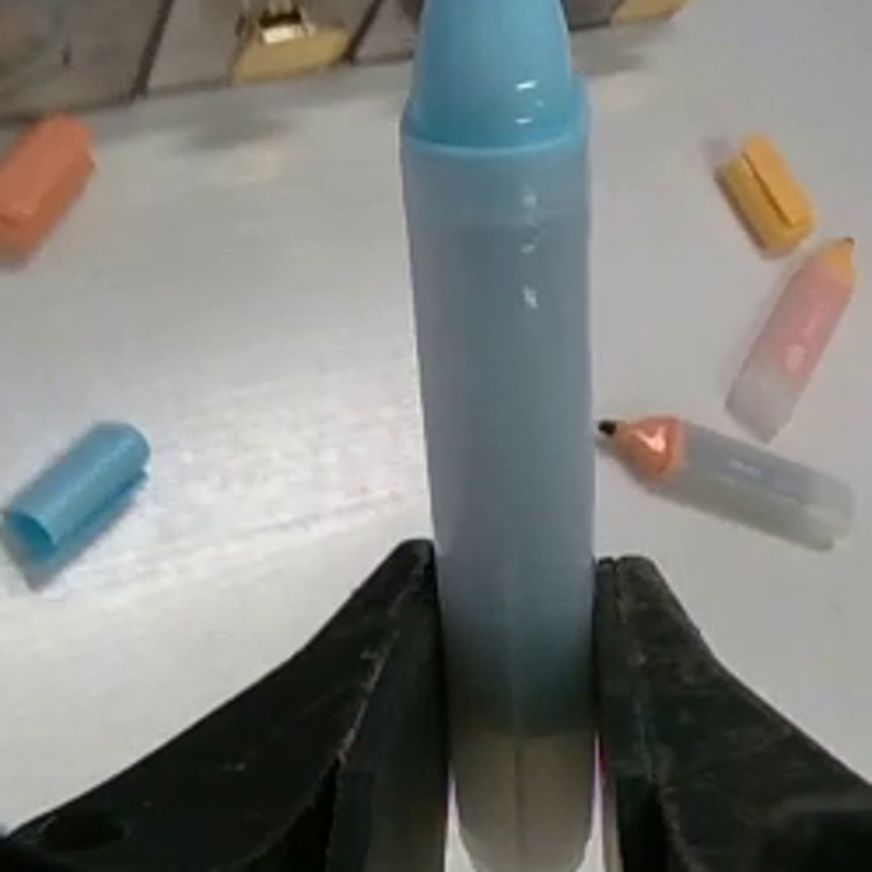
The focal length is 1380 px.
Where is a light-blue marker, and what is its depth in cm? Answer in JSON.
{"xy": [495, 106], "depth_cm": 9.3}
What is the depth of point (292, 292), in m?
0.442
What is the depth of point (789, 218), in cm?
53.7
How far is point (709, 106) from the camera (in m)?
0.563
